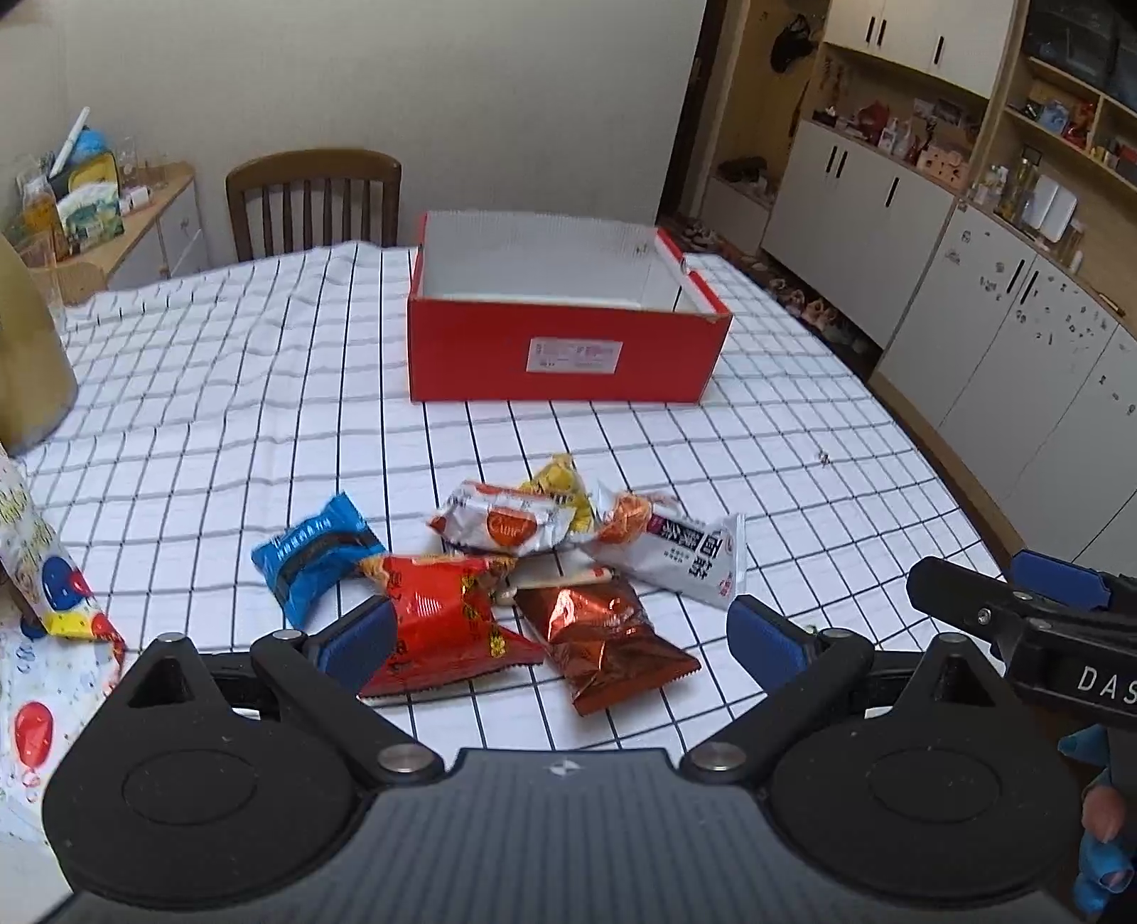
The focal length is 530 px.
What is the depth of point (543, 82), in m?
1.050
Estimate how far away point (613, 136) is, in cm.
121.5
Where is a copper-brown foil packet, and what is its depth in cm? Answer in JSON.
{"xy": [605, 647], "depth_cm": 26.8}
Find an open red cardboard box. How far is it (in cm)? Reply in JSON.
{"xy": [568, 355], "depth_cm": 44.2}
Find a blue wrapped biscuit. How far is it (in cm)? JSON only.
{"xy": [312, 555], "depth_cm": 29.7}
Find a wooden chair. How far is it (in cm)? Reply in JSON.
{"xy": [312, 199], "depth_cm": 106.4}
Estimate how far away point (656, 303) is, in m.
0.593
